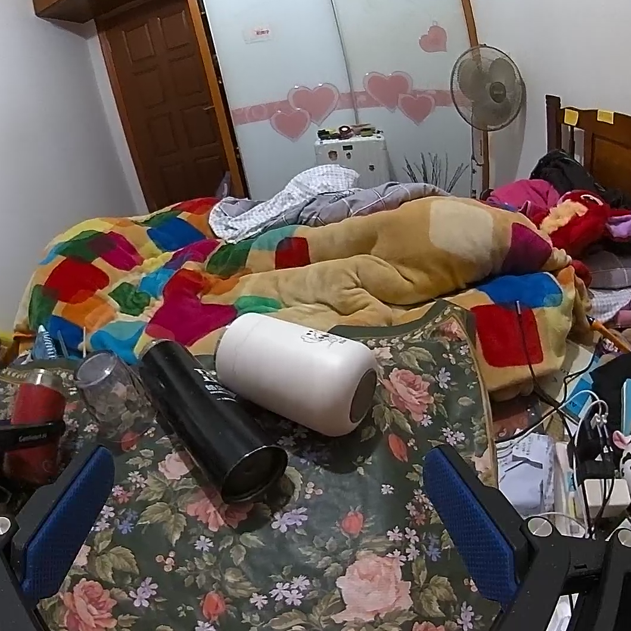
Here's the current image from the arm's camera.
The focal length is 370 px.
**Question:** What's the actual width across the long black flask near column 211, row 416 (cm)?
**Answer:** about 6.2 centimetres

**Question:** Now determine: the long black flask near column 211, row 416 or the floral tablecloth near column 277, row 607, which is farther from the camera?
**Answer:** the long black flask

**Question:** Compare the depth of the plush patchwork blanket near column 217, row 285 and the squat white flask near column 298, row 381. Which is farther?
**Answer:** the plush patchwork blanket

